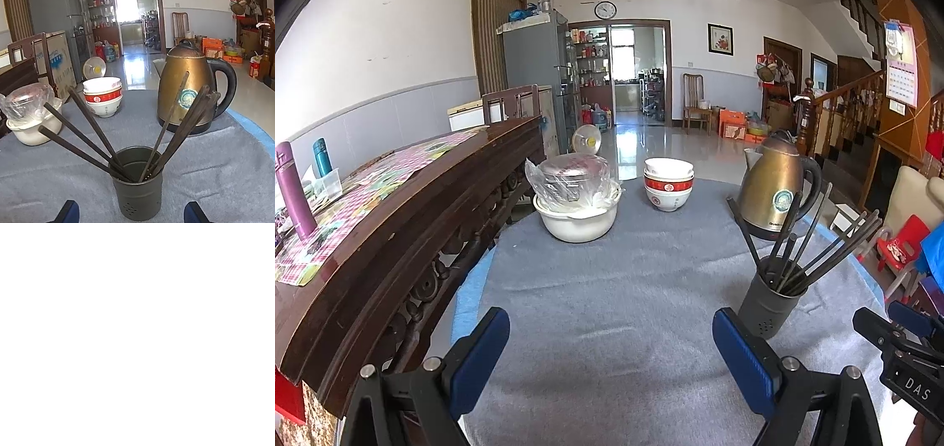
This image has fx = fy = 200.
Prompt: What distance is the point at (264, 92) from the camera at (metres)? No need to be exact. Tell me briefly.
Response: 2.4 m or so.

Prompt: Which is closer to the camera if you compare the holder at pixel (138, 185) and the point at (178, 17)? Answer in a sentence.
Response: Pretty sure it's the holder at pixel (138, 185).

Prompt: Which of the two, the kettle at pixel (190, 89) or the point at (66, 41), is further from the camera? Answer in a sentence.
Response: My answer is the point at (66, 41).

